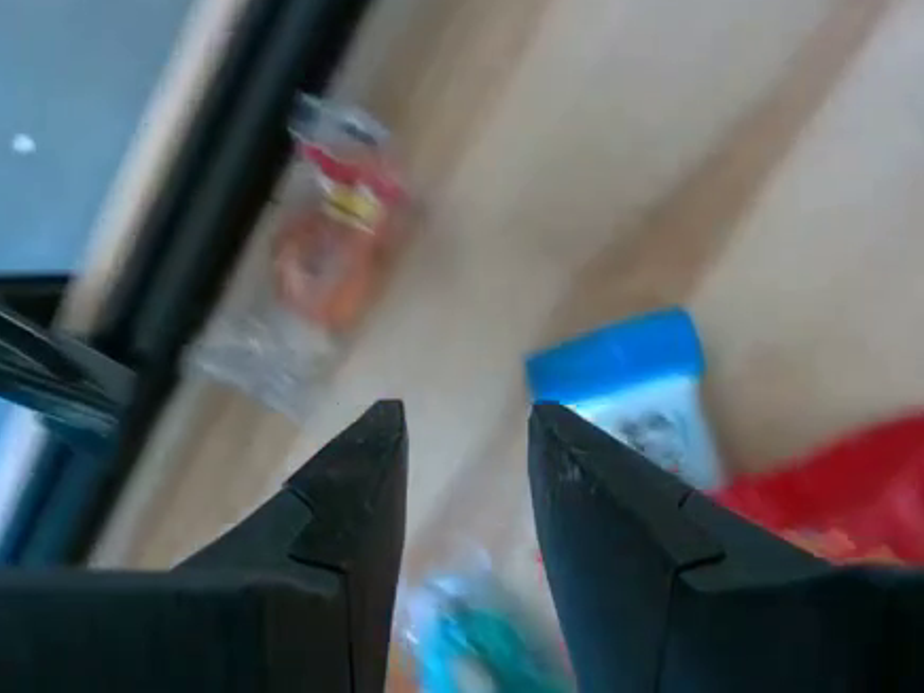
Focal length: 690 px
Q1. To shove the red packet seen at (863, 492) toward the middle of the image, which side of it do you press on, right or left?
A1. right

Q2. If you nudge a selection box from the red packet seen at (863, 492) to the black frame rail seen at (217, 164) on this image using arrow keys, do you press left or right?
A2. left

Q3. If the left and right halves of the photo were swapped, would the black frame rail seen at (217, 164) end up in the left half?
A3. no

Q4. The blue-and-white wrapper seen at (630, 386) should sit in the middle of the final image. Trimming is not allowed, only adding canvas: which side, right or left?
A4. right

